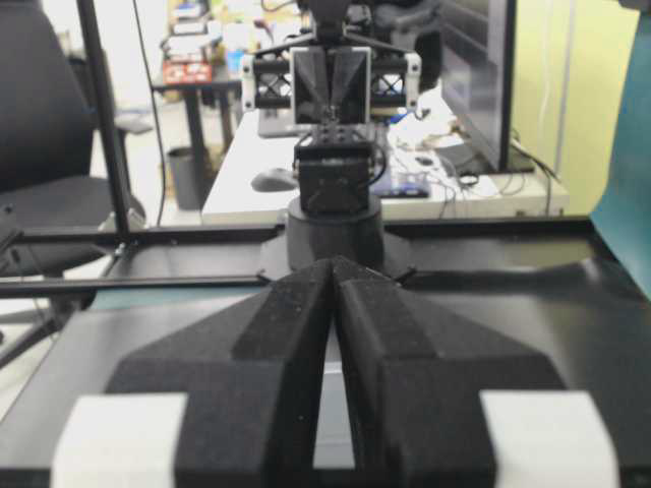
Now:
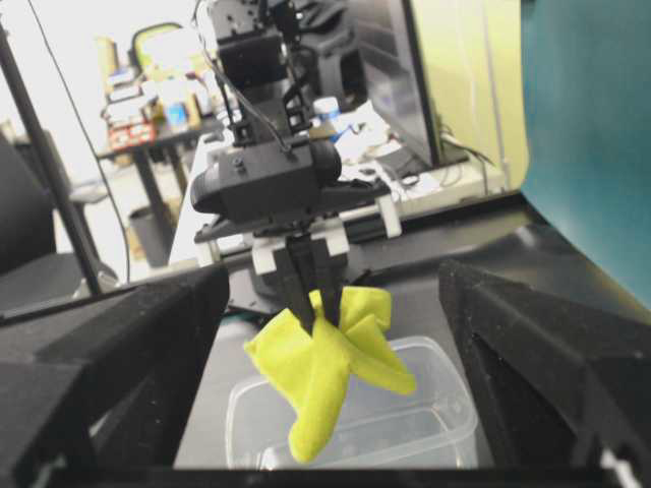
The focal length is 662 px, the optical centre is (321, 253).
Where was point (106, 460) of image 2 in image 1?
on the gripper
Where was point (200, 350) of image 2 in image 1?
on the gripper
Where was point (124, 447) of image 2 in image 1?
on the gripper
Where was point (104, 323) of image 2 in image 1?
on the gripper
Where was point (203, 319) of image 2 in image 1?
on the gripper
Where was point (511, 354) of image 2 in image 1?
on the gripper
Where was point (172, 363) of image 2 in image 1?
on the gripper
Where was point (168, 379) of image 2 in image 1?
on the gripper
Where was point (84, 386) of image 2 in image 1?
on the gripper
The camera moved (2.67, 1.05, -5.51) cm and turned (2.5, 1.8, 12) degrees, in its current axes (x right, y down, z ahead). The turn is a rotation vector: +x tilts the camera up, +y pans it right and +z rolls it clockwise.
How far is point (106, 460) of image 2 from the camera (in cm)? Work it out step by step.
Match in image 1: it moves with the camera, so can't triangulate
Depth by eye ≈ 11.0 cm
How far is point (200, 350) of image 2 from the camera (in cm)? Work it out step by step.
Match in image 1: it moves with the camera, so can't triangulate
Depth by eye ≈ 13.6 cm
